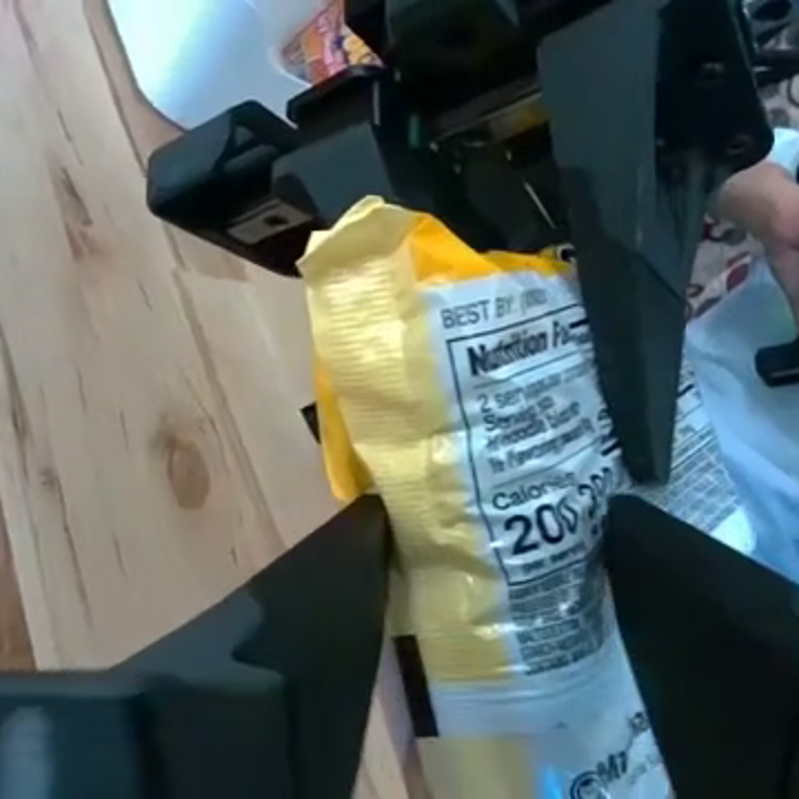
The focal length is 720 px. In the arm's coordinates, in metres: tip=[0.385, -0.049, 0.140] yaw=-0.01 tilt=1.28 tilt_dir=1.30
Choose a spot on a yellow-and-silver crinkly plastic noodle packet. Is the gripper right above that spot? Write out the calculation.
Yellow-and-silver crinkly plastic noodle packet: at (464, 425)
Where the gripper would land: (508, 530)
Offset right in the image ≈ -0.020 m
Offset up in the image ≈ 0.001 m
Image right, in the arm's axes = (cos(yaw), sin(yaw)) = (cos(-0.01), sin(-0.01)) = (1.000, -0.010)
Image up, in the arm's axes = (-sin(yaw), cos(yaw)) = (0.010, 1.000)
Move = offset right × image right + offset up × image up = -0.020 × (1.000, -0.010) + 0.001 × (0.010, 1.000) = (-0.020, 0.001) m
Target = tip + move = (0.385, -0.049) + (-0.020, 0.001) = (0.365, -0.048) m
Distance to move = √((-0.020)² + 0.001²) = 0.02002 m
Lined up (within 0.02 m)? 0.02002 ≥ 0.02, so no
